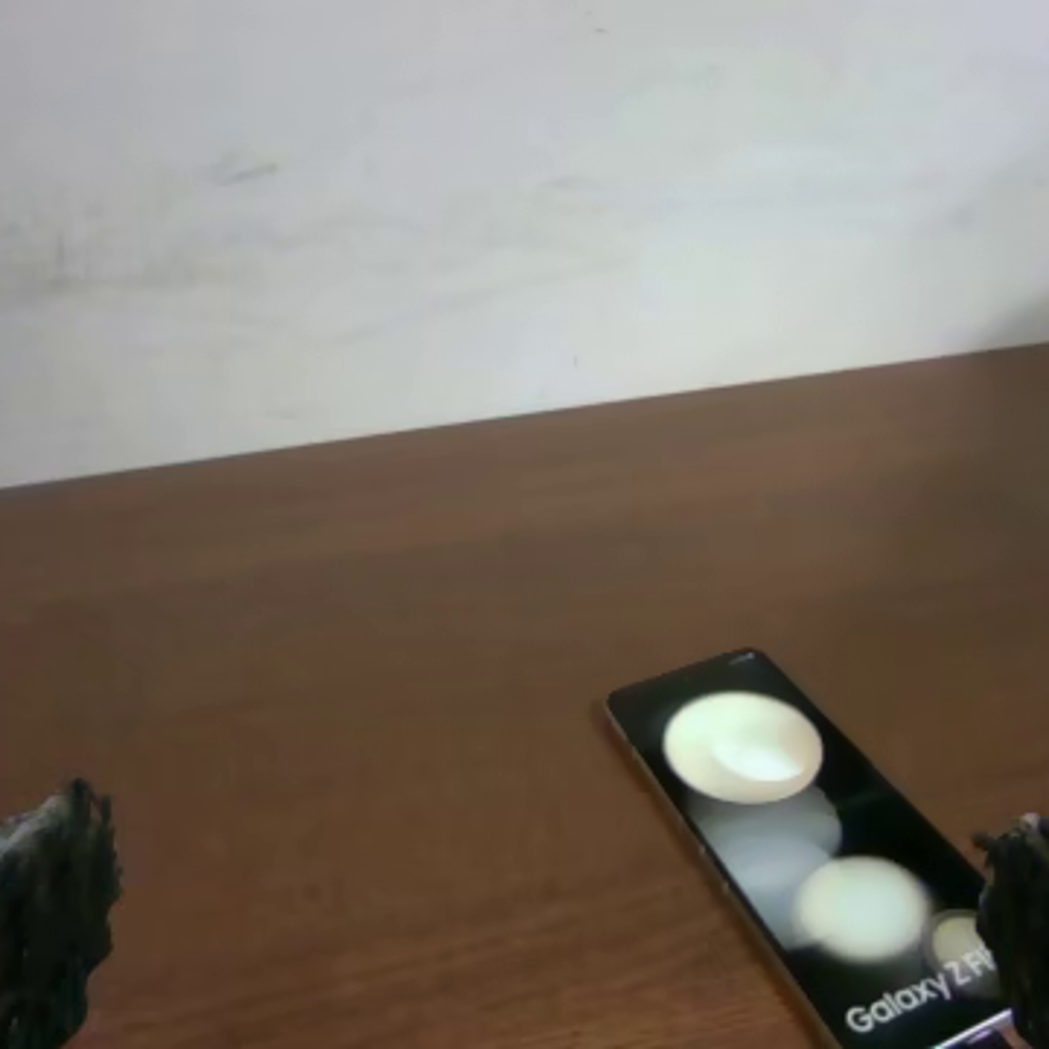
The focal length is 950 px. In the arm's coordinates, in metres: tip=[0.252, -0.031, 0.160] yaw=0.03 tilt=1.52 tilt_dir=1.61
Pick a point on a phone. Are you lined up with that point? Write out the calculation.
Phone: pixel (849, 884)
Going straight down, the gripper lands: below the image
Error right in the image ≈ 0.071 m
Error up in the image ≈ 0.132 m
Image right, in the arm's axes = (cos(yaw), sin(yaw)) = (cos(0.03), sin(0.03)) = (1.000, 0.030)
Image up, in the arm's axes = (-sin(yaw), cos(yaw)) = (-0.030, 1.000)
Move = error right * image right + error up * image up = 0.071 * (1.000, 0.030) + 0.132 * (-0.030, 1.000) = (0.067, 0.134) m
New position = tip + move = (0.252, -0.031) + (0.067, 0.134) = (0.319, 0.103) m
Length of the move = sqrt(0.067^2 + 0.134^2) = 0.150 m
Lined up (within 0.02 m)? 0.150 >= 0.02, so no
